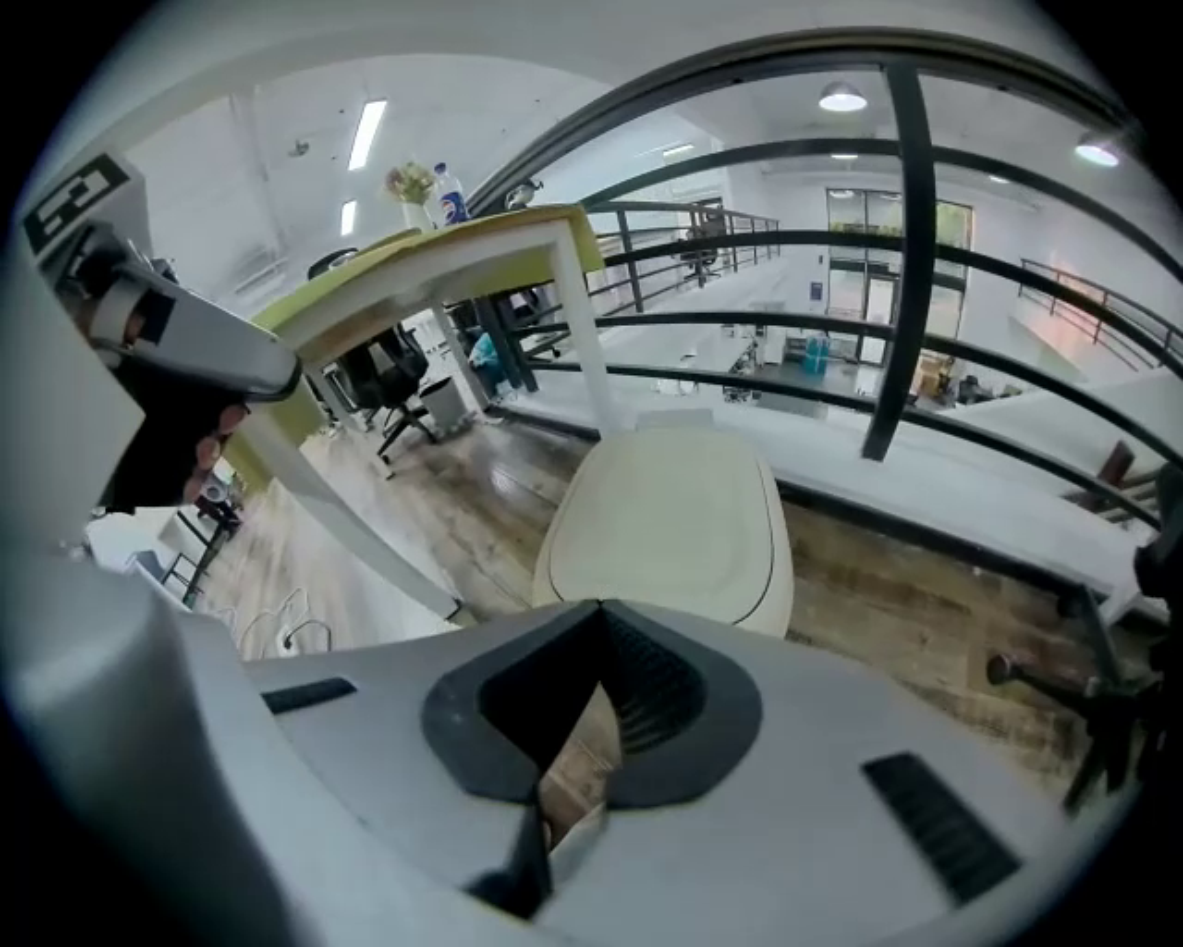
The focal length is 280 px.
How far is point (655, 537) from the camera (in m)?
0.23
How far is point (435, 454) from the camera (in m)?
1.42
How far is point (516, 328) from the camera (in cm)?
128.6
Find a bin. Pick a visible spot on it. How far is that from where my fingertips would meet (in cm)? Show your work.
Where the fingertips would meet: at (582, 596), depth: about 10.7 cm
Bin: at (675, 520), depth: about 23.6 cm
Ahead = object depth - fingertip depth = 23.6 - 10.7 = 12.9 cm
Right of the fingertips: about 7.4 cm
Down from the fingertips: about -0.5 cm
Distance = sqrt(ahead^2 + right^2 + down^2) = sqrt(12.9^2 + 7.4^2 + (-0.5)^2) = 14.9 cm
